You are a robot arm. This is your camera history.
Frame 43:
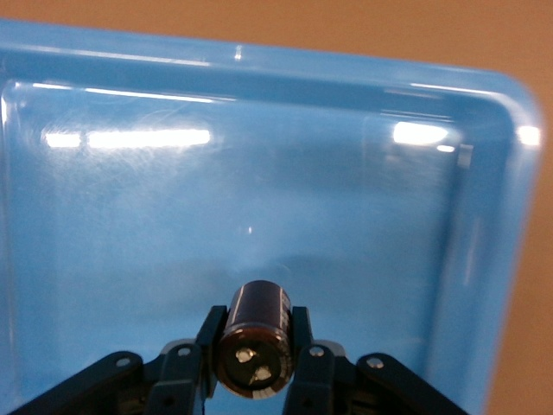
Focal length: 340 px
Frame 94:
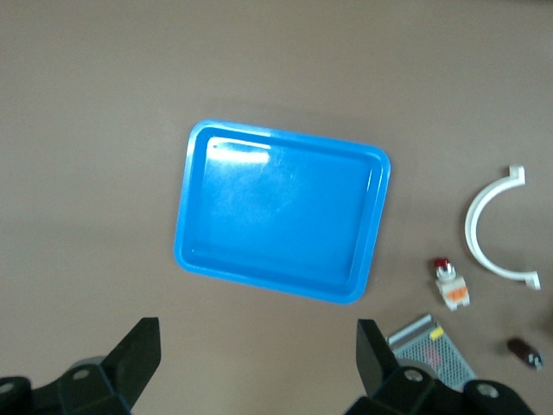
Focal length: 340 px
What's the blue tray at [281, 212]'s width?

332 mm.

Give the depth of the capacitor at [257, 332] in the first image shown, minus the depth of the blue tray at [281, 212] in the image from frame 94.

-457 mm.

